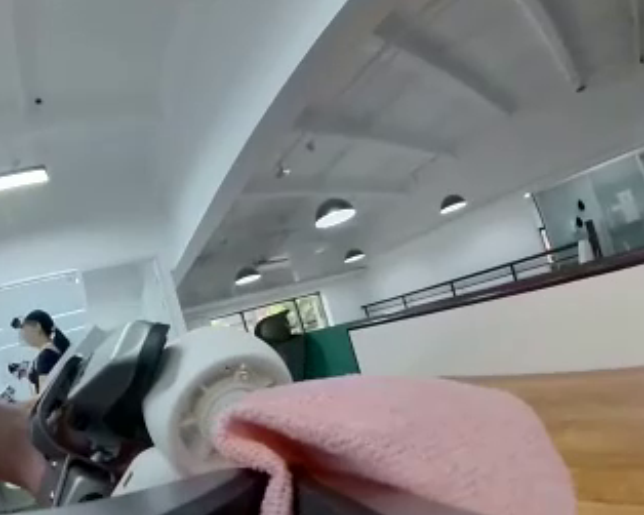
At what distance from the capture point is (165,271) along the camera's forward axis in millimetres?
3378

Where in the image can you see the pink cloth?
(417, 448)

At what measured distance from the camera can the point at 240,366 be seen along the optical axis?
4.95 inches

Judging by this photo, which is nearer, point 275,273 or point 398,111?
point 398,111

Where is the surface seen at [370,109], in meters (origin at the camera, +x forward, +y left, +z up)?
(4.083, -0.661, 1.982)

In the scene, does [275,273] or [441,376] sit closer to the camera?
[441,376]

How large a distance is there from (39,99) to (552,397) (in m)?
3.769

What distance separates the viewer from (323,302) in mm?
5923

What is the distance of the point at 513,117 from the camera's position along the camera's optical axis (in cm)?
494.9

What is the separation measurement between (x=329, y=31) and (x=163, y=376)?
1.522 meters

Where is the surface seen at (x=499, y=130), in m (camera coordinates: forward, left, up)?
(5.169, -3.147, 2.324)

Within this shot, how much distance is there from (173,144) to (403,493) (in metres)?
3.387

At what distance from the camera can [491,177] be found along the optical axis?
542.8cm

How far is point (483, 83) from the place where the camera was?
4.113 m

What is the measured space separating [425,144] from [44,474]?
595.5cm

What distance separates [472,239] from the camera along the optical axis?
5898 millimetres

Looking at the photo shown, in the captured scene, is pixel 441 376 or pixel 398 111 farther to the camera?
pixel 398 111

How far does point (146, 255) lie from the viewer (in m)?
3.287
